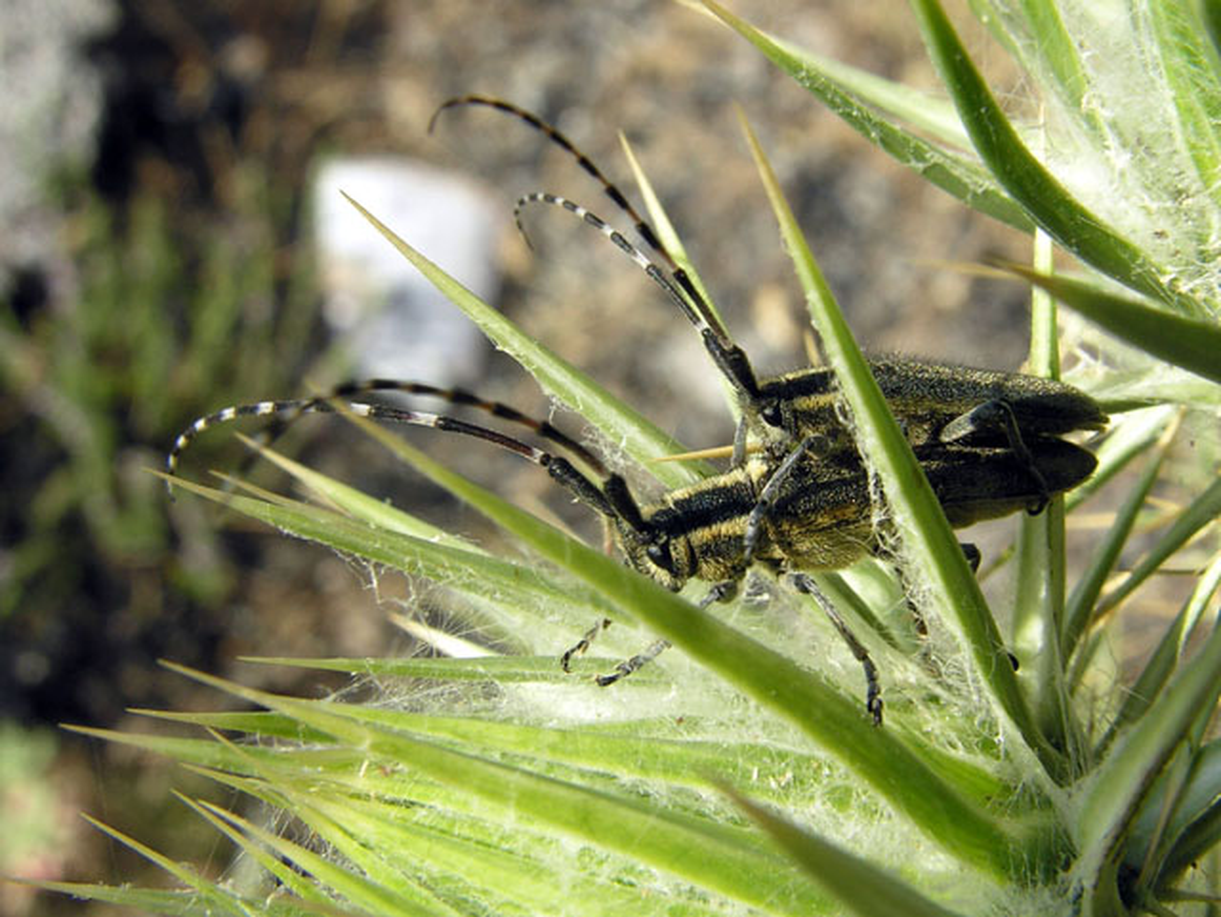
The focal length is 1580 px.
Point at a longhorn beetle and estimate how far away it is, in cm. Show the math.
Location: (731, 502)
Edges: (174, 448), (1082, 479)
Span in pixels = √((1082 - 174)² + (479 - 448)²) = 909 px
Actual span ≈ 3.4 cm
Depth = focal length · actual span / span in pixels = 1580 · 3.4 / 909 = 5.9 cm
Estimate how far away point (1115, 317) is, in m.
0.041
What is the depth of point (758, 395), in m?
0.060
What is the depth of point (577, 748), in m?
0.047
